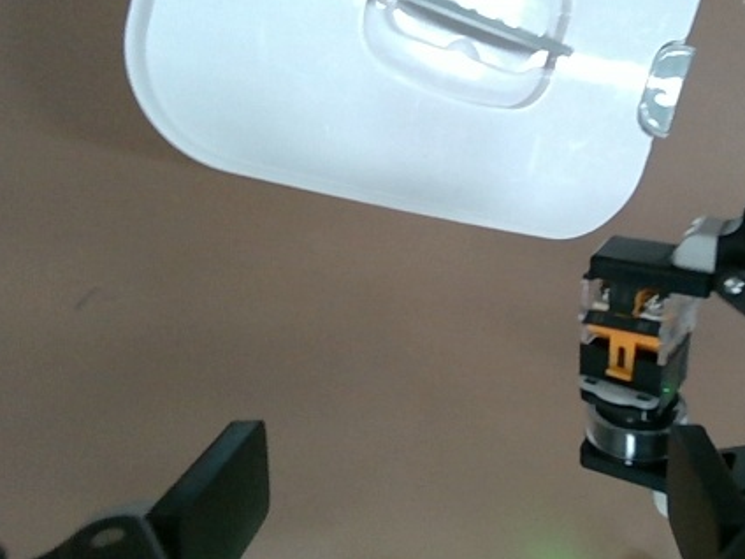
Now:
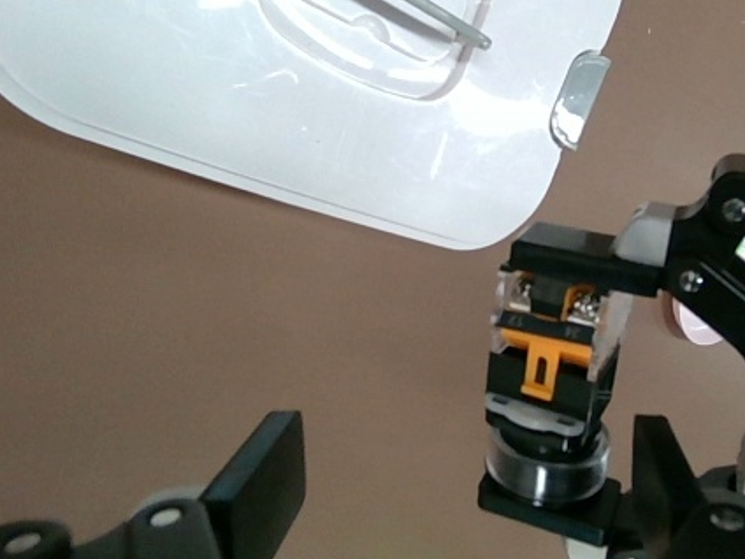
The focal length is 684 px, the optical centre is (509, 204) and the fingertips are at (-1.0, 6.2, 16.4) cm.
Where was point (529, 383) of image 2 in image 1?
[612, 367]
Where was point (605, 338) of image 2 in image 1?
[671, 330]
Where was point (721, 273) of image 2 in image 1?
out of view
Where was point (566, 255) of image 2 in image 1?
[633, 266]
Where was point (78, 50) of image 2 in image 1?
[226, 103]
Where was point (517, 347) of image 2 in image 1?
[601, 338]
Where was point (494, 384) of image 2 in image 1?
[585, 367]
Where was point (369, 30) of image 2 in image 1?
[462, 52]
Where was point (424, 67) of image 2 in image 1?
[514, 79]
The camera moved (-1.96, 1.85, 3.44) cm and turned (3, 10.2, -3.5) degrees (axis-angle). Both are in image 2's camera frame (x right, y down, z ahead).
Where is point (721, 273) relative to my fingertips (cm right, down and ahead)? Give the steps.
Match in image 1: out of view, so can't triangulate
Estimated depth ~ 17.5 cm
Right of the camera = (x - centre x) * depth / focal length = (721 - 509) * 17.5 / 684 = 5.4 cm
Down from the camera = (y - centre y) * depth / focal length = (273 - 204) * 17.5 / 684 = 1.8 cm
Offset = (right, down, depth) - fingertips = (5.4, 1.8, 17.5) - (-1.0, 6.2, 16.4) = (6.4, -4.4, 1.1) cm
If I closed now, would that point be between the fingertips? no
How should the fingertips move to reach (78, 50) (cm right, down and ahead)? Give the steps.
Match in image 1: (226, 103)
Lens distortion: small
With the camera's turn undone = (226, 103) rotated by (-3, -10.2, 3.5) degrees = (80, 109)
Shift in y = 109 - 50 = 59 px
Pixels from centre = 109 - 204 = -95 px
Depth = (focal length * move down - pixels from centre * move ahead) / shift = (684 * 1.85 - (-95) * 3.44) / 59 = (1265.4 - (-326.8)) / 59 = 1592.2 / 59 = 27.0 cm
Right of the camera ~ -17.2 cm
Down from the camera ~ -6.2 cm
Offset = (right, down, depth) - fingertips = (-17.2, -6.2, 27.0) - (-1.0, 6.2, 16.4) = (-16.2, -12.4, 10.6) cm
If I closed now, would that point be between the fingertips? no
